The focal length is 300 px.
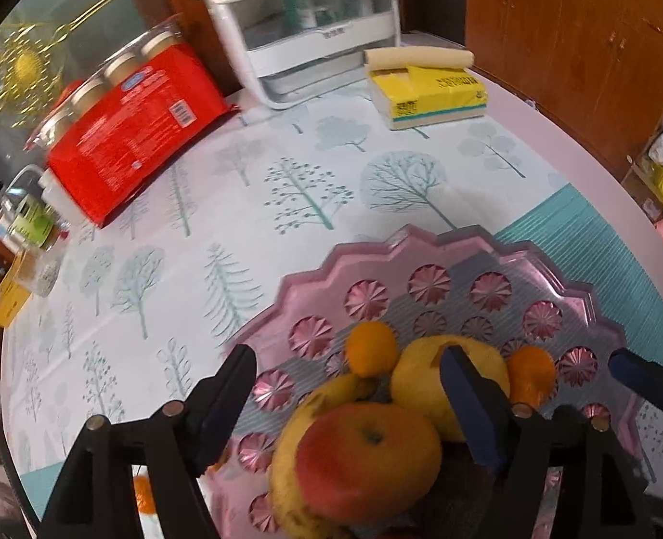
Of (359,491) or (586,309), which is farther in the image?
(586,309)

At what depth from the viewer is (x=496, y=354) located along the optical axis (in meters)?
0.141

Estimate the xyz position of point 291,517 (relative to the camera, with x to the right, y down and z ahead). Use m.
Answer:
(-0.024, 0.136, 0.119)

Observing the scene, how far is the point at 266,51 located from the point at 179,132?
0.574 ft

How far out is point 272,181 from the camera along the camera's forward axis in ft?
1.059

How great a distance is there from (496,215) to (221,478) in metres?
0.306

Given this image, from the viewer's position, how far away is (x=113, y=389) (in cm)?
23.9

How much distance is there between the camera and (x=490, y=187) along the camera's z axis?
0.870ft

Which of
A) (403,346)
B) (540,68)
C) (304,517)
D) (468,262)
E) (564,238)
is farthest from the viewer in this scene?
(540,68)

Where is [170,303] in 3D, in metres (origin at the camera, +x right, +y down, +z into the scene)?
(-0.168, 0.035, 0.274)

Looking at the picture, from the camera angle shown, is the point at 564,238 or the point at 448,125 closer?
the point at 564,238

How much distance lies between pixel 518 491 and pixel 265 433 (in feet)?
0.509

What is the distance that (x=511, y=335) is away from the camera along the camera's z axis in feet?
0.562

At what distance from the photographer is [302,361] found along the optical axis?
0.183 meters

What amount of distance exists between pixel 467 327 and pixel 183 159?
0.438 metres

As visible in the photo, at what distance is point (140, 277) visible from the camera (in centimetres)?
30.1

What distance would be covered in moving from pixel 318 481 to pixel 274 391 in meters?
0.079

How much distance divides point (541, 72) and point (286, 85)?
5.591 feet

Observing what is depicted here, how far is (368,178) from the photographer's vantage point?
0.975 ft

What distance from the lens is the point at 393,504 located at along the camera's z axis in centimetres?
9.6

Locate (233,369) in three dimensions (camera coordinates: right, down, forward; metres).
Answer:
(-0.035, 0.035, 0.096)

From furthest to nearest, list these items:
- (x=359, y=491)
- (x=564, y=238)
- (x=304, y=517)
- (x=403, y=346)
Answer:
(x=564, y=238), (x=403, y=346), (x=304, y=517), (x=359, y=491)
